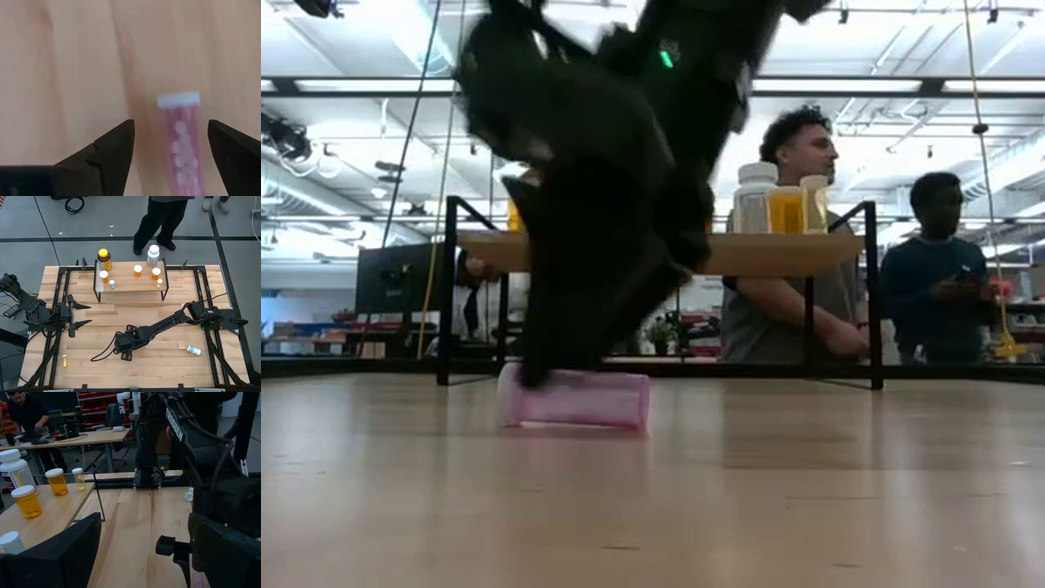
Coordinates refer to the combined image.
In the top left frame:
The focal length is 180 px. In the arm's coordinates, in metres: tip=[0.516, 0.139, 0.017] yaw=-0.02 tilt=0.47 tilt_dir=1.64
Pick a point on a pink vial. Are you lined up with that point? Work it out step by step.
Pink vial: pixel (181, 137)
Spot straight below the gripper: (173, 124)
Error right in the image: about 0.006 m
Error up in the image: about -0.009 m
Image right, in the arm's axes = (cos(yaw), sin(yaw)) = (cos(-0.02), sin(-0.02)) = (1.000, -0.020)
Image up, in the arm's axes = (-sin(yaw), cos(yaw)) = (0.020, 1.000)
Move = error right * image right + error up * image up = 0.006 * (1.000, -0.020) + (-0.009) * (0.020, 1.000) = (0.006, -0.009) m
Goal = tip + move = (0.516, 0.139) + (0.006, -0.009) = (0.522, 0.130) m
Distance to move = sqrt(0.006^2 + (-0.009)^2) = 0.011 m
Lined up (within 0.02 m)? 0.011 < 0.02, so yes
